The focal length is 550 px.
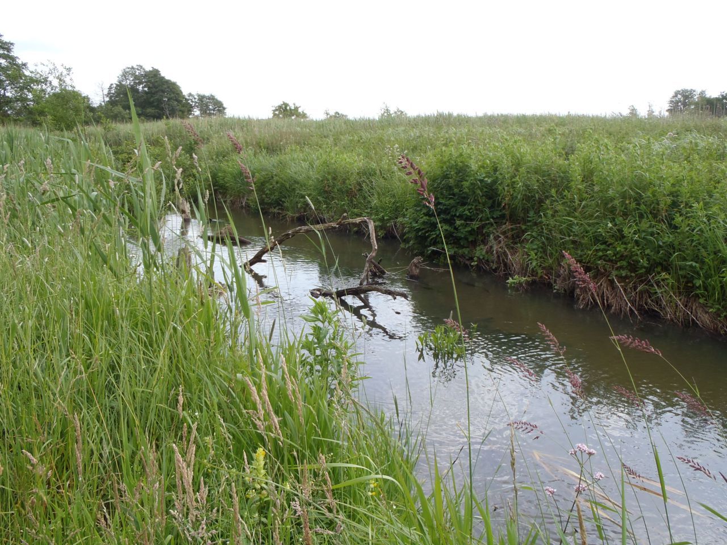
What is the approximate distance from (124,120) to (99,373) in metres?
33.0

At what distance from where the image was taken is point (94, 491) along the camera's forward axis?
159cm

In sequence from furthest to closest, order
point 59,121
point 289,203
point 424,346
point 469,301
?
point 59,121 → point 289,203 → point 469,301 → point 424,346

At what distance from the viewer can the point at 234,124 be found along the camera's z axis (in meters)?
21.8

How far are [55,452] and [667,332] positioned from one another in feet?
18.2

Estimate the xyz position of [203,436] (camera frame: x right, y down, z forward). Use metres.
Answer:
(-0.59, 0.61, 2.03)

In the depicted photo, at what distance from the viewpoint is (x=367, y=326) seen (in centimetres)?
562

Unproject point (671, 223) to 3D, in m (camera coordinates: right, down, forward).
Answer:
(3.32, -0.53, 5.93)

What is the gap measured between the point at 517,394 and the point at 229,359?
8.35 feet

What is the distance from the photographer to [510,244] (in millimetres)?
7535

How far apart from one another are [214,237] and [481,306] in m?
4.06

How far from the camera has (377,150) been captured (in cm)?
1305

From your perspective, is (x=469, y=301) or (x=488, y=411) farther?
(x=469, y=301)

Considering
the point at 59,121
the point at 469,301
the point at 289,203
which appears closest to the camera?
the point at 469,301

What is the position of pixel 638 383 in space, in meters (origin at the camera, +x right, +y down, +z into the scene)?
(2.22, 0.90, 4.44)

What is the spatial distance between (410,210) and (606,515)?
6.18 metres

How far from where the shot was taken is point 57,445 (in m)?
1.76

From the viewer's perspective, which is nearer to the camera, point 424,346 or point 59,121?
point 424,346

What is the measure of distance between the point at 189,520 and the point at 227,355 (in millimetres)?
1525

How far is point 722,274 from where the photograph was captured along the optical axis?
5203mm

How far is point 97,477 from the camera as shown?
5.43 feet

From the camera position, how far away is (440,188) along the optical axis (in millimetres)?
8070

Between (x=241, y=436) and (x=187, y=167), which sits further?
(x=187, y=167)
